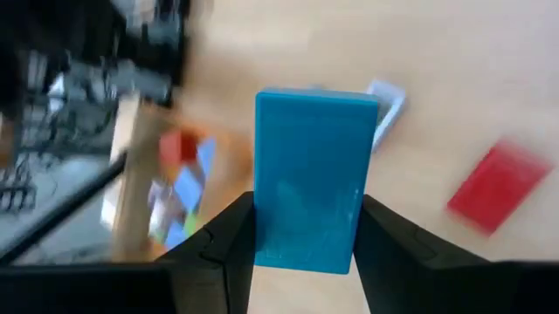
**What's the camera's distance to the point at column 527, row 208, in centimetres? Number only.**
20.2

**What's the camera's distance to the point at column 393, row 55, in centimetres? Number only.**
26.3

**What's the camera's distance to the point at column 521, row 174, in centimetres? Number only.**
19.8

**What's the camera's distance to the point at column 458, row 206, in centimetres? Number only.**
22.0

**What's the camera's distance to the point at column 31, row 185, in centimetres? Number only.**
149.5

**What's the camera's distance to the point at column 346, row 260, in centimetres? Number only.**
9.2

